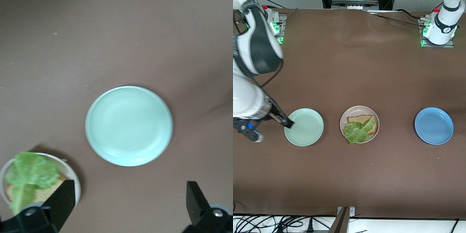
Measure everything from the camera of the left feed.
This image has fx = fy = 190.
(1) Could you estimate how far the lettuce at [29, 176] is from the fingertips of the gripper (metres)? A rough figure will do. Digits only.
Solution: 0.41
